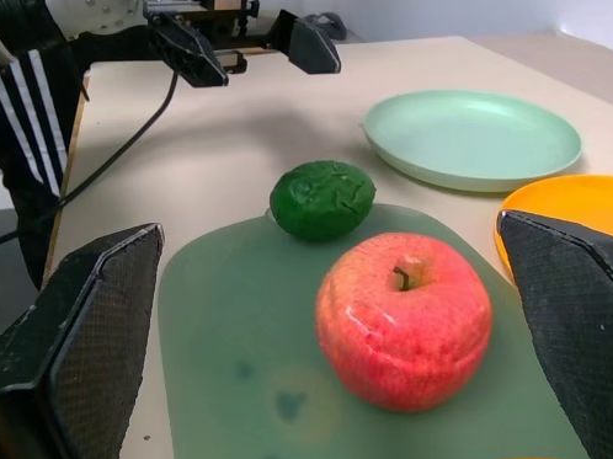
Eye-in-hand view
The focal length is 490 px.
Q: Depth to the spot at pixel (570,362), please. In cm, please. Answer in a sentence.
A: It's 8.0 cm away.
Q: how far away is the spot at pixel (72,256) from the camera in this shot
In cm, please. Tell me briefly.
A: Roughly 7.3 cm.
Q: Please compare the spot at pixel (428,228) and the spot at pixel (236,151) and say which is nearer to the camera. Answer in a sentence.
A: The spot at pixel (428,228) is closer.
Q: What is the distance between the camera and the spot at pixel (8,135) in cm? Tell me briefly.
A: About 77.2 cm from the camera.
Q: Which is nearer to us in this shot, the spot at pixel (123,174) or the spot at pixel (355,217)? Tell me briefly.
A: the spot at pixel (355,217)
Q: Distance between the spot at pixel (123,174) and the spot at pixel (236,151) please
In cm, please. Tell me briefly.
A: About 10.4 cm apart.
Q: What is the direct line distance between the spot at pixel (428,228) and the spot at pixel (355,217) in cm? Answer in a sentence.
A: That's roughly 6.4 cm.
